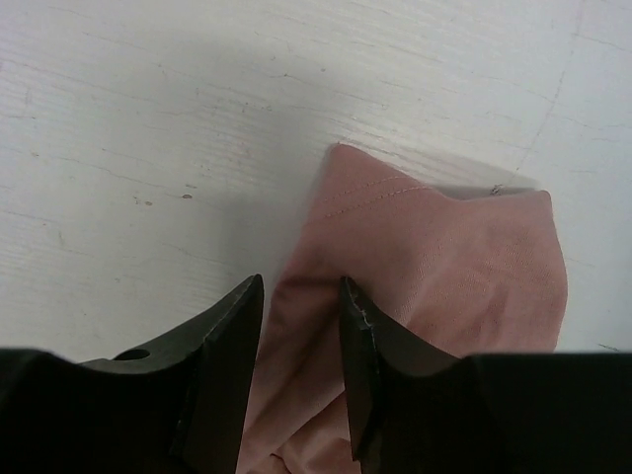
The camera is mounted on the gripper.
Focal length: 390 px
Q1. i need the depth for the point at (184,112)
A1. 14.2 cm

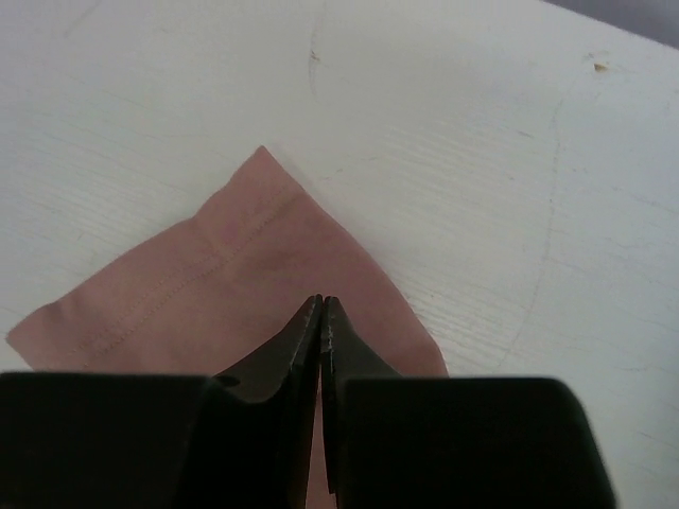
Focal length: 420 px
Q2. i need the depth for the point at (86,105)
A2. 19.2 cm

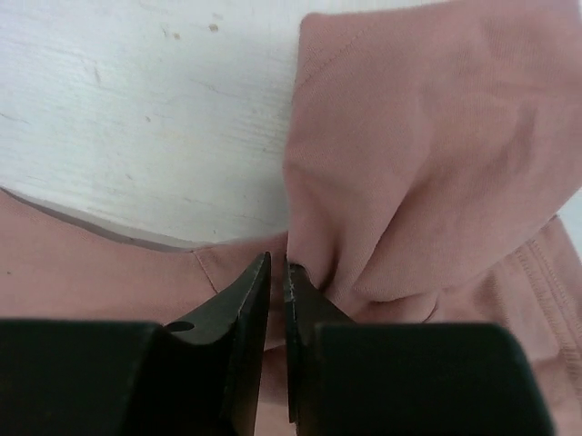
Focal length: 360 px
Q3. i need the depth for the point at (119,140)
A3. 15.1 cm

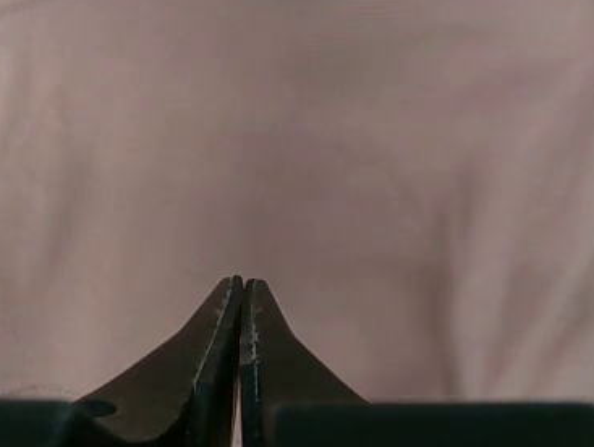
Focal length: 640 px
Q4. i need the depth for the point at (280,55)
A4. 16.8 cm

